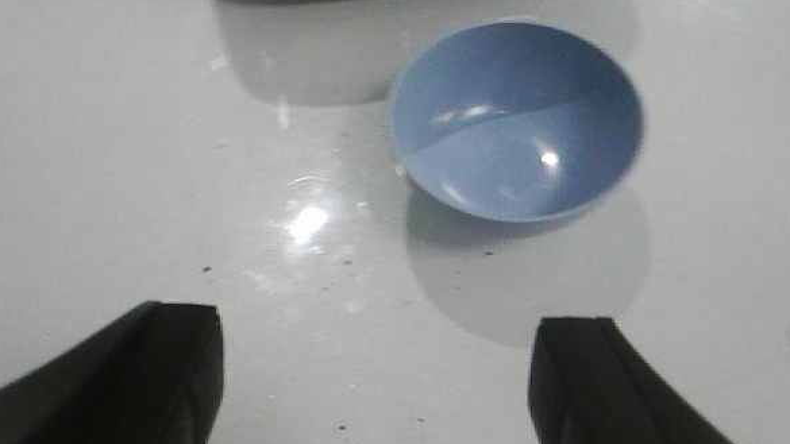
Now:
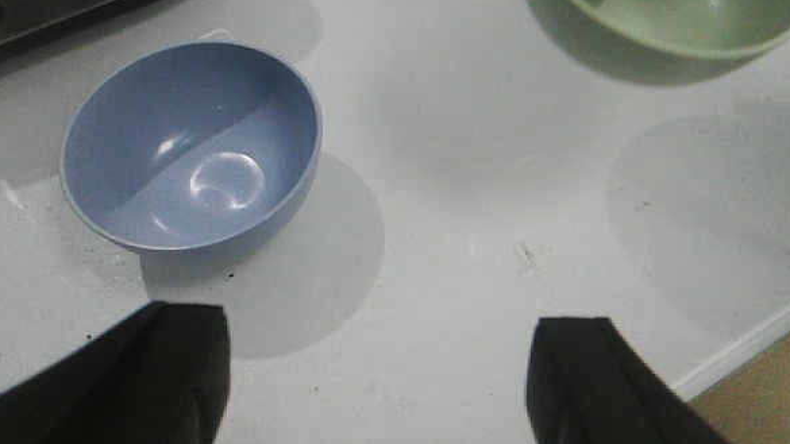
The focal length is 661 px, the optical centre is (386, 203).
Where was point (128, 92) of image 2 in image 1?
[460, 52]
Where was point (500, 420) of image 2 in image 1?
out of view
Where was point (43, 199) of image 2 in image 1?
[340, 124]
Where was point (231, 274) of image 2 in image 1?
[489, 252]
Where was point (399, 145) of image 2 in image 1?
[695, 190]
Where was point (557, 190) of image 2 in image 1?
out of view
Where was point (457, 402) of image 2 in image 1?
out of view
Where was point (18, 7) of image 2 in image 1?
out of view
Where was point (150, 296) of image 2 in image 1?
[413, 243]
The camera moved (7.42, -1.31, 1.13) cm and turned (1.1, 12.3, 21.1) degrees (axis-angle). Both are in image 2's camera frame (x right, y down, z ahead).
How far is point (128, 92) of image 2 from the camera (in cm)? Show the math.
Same point in image 1: (460, 52)
Lens distortion: small
With the camera's turn undone = (460, 52) rotated by (-1.1, -12.3, -21.1) degrees = (263, 73)
Shift in x = 263 - 128 = 135 px
Pixels from centre = 263 - 386 = -123 px
Depth = (focal length * move right - pixels from centre * move ahead) / shift = (661 * 7.42 - (-123) * 1.13) / 135 = (4904.62 - (-138.99)) / 135 = 5043.61 / 135 = 37.4 cm
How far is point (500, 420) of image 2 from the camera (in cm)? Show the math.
Same point in image 1: out of view, so can't triangulate
Depth by eye ≈ 31.9 cm
